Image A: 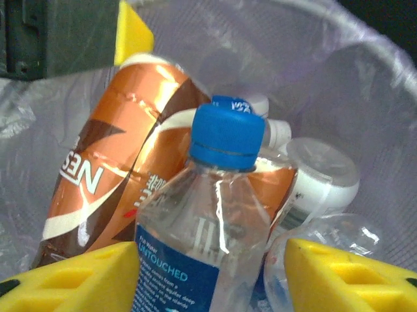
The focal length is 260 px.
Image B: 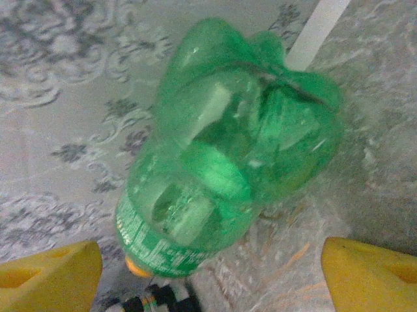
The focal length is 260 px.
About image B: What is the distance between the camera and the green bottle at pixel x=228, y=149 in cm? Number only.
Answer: 7.1
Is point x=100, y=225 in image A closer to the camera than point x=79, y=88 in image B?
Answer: No.
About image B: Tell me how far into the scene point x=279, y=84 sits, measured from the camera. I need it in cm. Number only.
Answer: 7.1
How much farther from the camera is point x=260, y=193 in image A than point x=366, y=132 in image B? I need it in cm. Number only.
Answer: 4.1
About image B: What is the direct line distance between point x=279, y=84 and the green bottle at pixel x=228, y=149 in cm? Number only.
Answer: 2.3
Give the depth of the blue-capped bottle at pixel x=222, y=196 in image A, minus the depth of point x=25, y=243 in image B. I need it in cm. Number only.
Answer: -5.2
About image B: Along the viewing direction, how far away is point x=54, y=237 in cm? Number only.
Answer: 15.7
